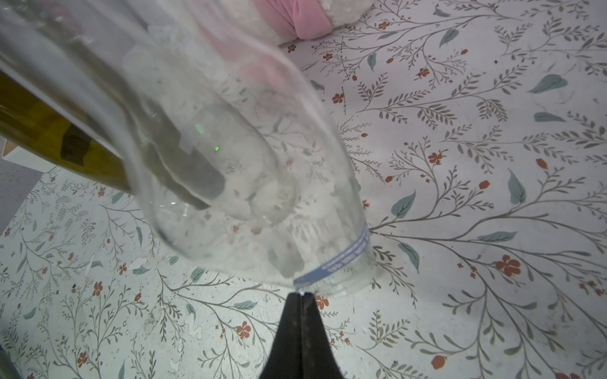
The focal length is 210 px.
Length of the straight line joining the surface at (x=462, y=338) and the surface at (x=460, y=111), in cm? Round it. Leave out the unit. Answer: 21
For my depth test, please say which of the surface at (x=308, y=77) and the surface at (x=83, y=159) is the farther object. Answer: surface at (x=308, y=77)
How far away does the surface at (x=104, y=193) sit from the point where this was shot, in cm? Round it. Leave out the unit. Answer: 38
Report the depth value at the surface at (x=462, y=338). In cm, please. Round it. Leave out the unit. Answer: 17
